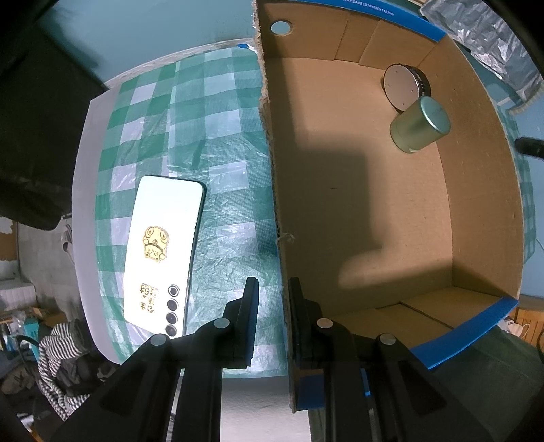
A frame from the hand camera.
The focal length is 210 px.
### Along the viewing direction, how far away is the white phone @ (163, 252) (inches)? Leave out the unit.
7.0

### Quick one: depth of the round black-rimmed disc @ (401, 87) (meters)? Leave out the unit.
0.160

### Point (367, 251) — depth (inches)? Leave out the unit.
7.3

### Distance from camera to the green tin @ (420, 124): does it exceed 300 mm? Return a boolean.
False

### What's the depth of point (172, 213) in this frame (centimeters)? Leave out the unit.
17.9

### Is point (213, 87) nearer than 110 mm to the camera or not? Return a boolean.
False

